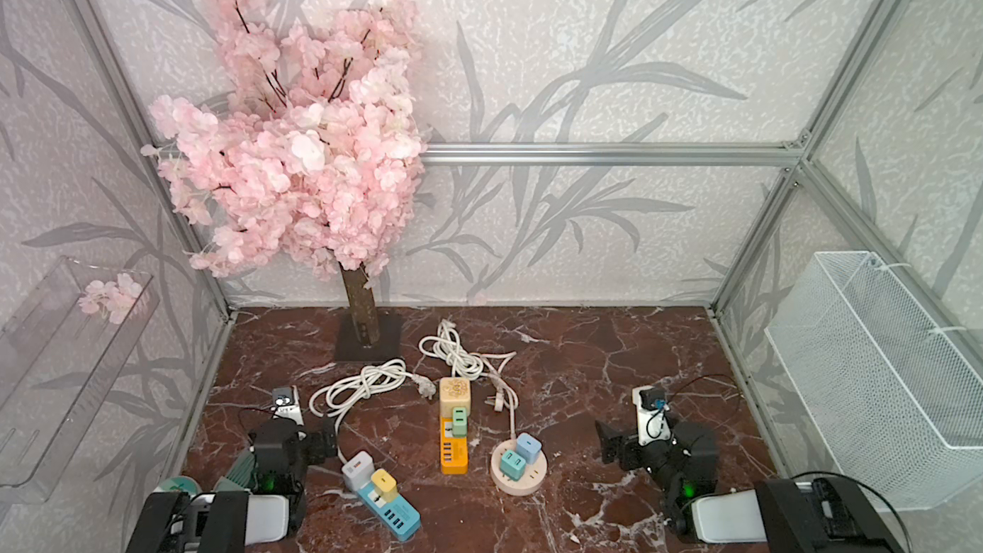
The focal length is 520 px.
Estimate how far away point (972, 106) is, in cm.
68.0
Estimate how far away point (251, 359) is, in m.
1.14
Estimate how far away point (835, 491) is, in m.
0.51
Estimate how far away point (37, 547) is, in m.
0.73
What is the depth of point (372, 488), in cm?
89.7
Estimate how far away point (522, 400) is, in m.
1.06
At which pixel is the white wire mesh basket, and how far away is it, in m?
(913, 432), 0.617 m
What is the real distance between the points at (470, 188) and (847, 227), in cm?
65.2
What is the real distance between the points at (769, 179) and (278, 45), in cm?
92.7
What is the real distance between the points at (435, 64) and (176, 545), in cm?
79.2
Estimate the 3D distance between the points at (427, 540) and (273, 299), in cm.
70.0
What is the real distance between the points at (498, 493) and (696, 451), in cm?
35.3
